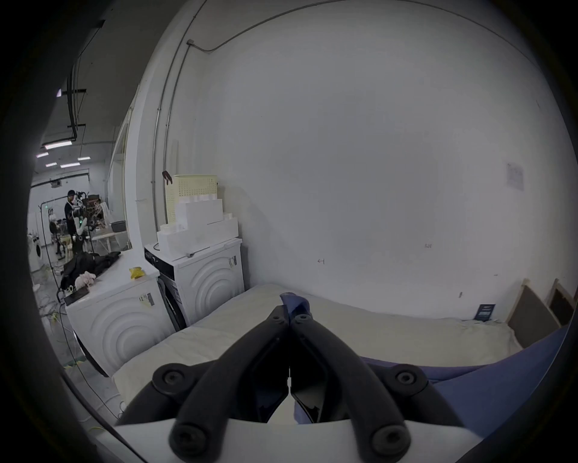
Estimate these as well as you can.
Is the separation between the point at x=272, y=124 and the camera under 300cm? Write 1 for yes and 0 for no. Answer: 1
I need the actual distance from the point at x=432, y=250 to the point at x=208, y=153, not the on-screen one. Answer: ~194.1cm
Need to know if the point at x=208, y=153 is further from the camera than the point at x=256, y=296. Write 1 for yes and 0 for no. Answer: 1
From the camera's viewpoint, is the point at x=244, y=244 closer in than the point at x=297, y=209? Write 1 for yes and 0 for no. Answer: 0
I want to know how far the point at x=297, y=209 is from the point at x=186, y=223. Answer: ~69.3cm
